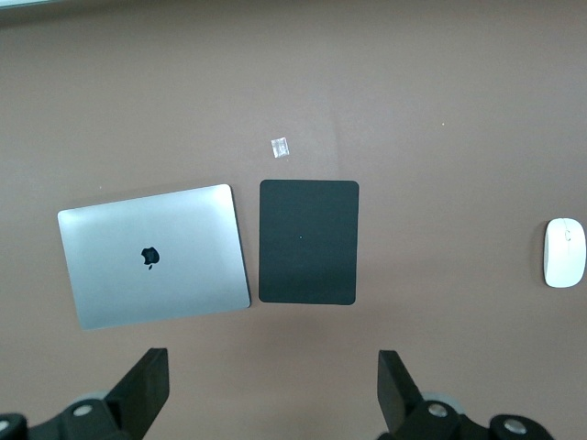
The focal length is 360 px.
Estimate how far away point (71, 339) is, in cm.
62.8
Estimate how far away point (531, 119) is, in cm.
55.9
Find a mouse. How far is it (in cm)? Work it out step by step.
Location: (564, 252)
Opposite edges: (564, 218), (564, 287)
Apparent size = 287 - 218 = 69 px
Actual size ≈ 11.1 cm
Depth = focal length · actual size / apparent size = 360 · 11.1 / 69 = 57.9 cm
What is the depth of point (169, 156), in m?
0.59
